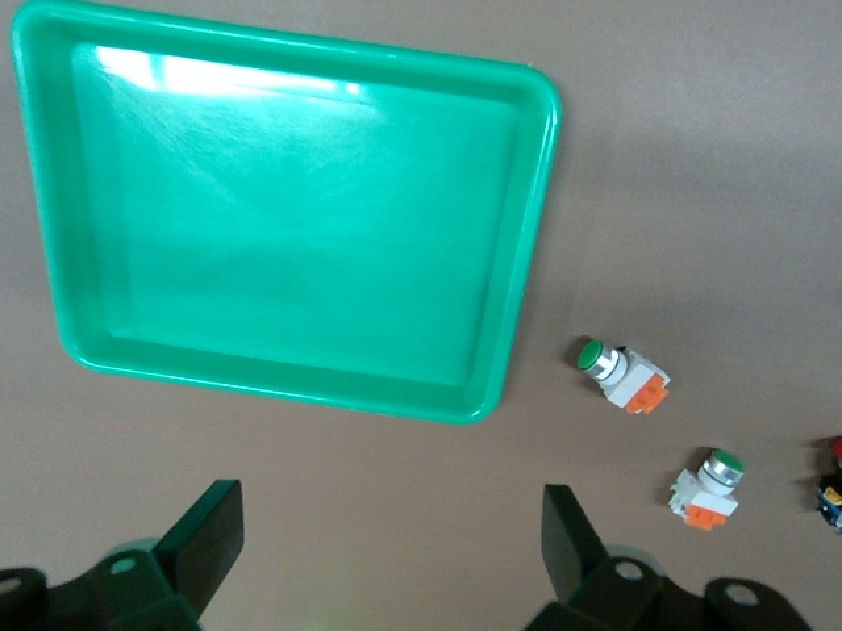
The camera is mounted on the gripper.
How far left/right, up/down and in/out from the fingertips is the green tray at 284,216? Left 9.0 cm; up 11.9 cm; forward 20.9 cm
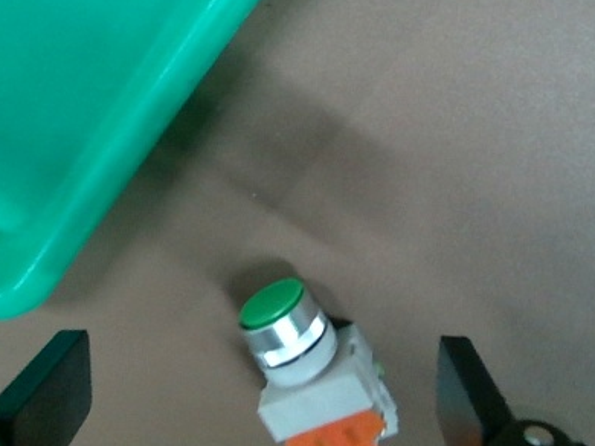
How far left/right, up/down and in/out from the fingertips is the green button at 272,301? Right 0.0 cm; up 0.8 cm; forward 3.4 cm
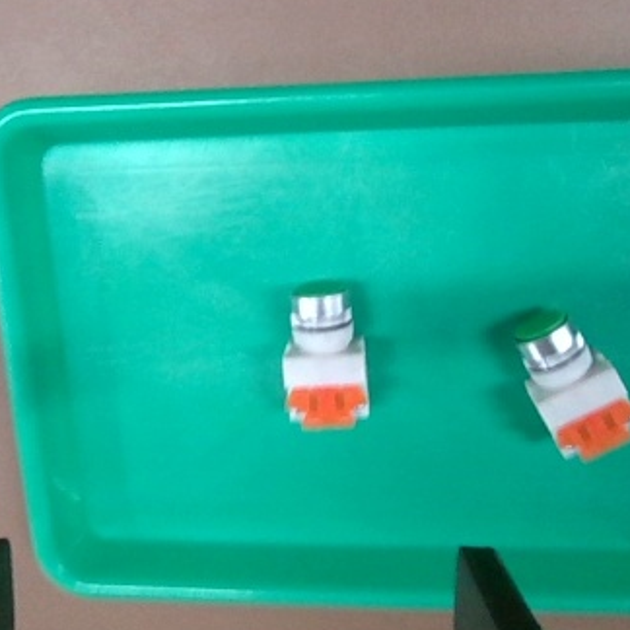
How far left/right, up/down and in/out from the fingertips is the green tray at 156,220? Left 5.0 cm; up 8.5 cm; forward 20.4 cm
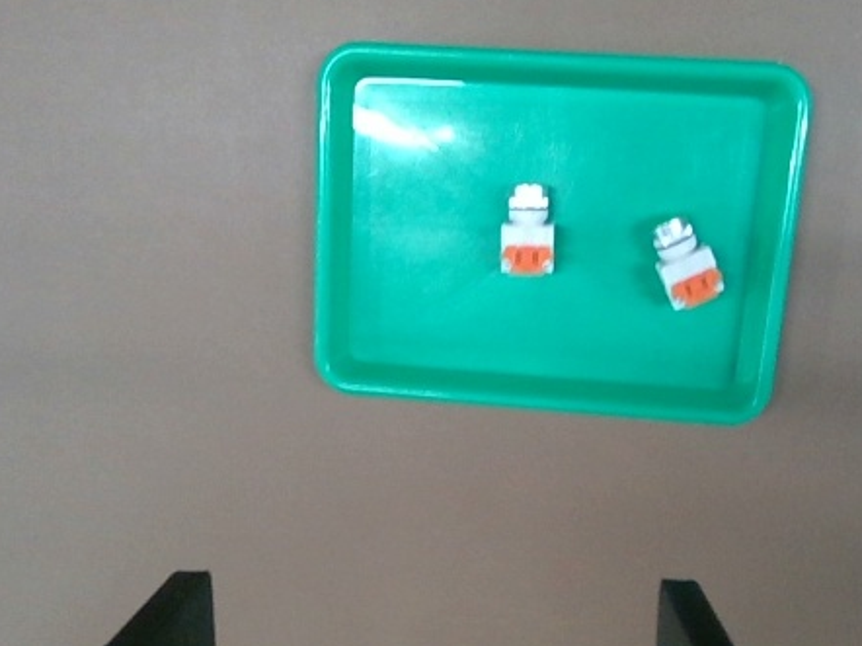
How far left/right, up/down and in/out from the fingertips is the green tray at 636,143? Right 11.9 cm; up 16.8 cm; forward 39.3 cm
